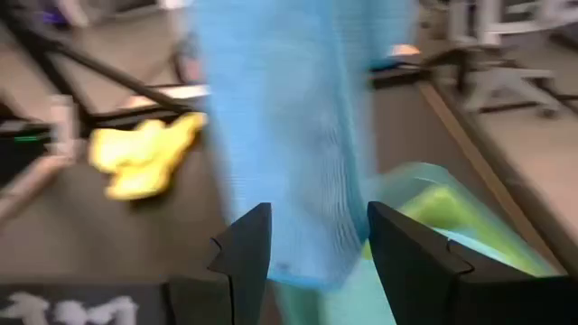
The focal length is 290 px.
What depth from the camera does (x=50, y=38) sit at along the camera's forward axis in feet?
1.757

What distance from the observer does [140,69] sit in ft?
9.880

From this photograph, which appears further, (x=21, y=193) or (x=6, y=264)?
(x=21, y=193)

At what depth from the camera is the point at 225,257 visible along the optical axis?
64 mm

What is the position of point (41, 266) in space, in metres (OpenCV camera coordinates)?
(-0.335, 0.137, 0.388)

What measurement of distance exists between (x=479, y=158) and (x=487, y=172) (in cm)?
2.7

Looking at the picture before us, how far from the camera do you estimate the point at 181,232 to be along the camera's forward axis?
391 millimetres

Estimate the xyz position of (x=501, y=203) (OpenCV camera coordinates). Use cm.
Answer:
(23.8, 4.4, 32.7)

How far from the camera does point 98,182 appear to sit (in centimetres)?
51.8

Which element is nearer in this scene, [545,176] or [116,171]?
[116,171]

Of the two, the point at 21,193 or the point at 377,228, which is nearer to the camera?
the point at 377,228

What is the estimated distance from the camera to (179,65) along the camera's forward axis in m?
2.759

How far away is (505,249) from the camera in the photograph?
0.228 m

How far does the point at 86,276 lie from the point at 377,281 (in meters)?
0.352

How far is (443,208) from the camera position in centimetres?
26.9

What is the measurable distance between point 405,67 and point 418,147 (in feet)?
0.706

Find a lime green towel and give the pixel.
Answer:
(442, 225)

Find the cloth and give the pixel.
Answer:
(298,135)

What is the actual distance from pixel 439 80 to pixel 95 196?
0.635 metres
